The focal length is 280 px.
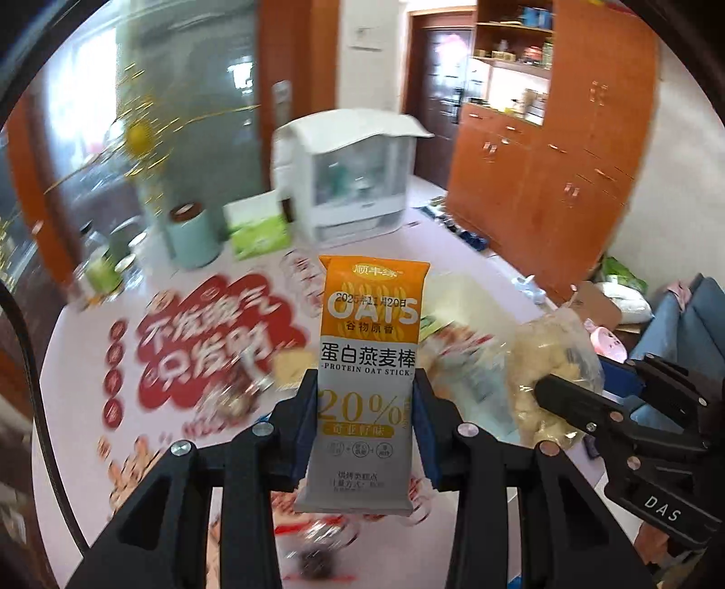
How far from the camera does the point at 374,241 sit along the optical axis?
0.656 metres

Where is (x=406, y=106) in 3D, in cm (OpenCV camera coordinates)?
(51.8, -226.5, 251.8)

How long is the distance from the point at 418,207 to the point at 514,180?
97.5cm

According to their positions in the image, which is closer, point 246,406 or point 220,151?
point 246,406

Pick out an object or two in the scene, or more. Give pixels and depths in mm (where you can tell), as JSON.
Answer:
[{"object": "white appliance", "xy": [354, 181], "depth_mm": 549}, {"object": "pale green canister", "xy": [190, 236], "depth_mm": 509}, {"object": "green tissue pack", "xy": [261, 231], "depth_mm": 571}, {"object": "round table", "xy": [82, 363]}]

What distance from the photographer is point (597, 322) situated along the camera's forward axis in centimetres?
114.2

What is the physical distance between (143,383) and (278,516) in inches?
12.33

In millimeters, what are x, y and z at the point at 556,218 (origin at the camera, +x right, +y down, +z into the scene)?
(1246, -567, 1391)

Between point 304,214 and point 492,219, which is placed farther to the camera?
point 492,219

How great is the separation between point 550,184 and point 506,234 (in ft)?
1.806

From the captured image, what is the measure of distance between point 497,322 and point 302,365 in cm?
31.0

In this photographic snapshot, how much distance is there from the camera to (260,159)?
590mm

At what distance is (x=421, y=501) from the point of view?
0.909 ft

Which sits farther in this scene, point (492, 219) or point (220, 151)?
point (492, 219)

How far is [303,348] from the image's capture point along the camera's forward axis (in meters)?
0.435

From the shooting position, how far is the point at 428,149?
8.994 ft

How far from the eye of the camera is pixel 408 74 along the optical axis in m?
2.226

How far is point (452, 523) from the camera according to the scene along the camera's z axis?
25.4 centimetres
